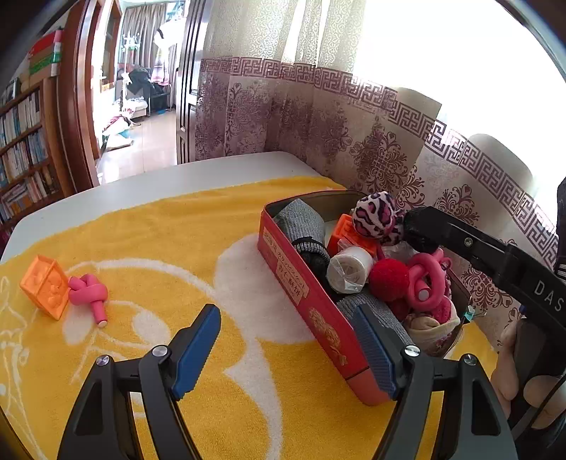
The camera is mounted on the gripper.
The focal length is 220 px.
Between the white wrapped roll at (x=350, y=269) and the white table at (x=149, y=177), which is nearer the lens?
The white wrapped roll.
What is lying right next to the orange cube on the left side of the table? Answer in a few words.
A small pink toy
Straight-line distance, the long red tin at (x=311, y=301) to the patterned curtain at (x=389, y=156)?
Approx. 35.9 centimetres.
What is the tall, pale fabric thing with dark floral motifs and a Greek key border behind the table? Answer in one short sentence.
It is a curtain.
How far does the camera sit from the red pompom at (x=389, y=280)?
Approx. 18.1 centimetres.
The knotted pink rubber toy at (x=426, y=280) is how far from the camera?
Approx. 18.8 centimetres.
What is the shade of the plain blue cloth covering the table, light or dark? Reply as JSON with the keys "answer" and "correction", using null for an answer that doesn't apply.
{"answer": null, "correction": "The cloth is not plain blue; it is yellow-orange with a pale pattern."}
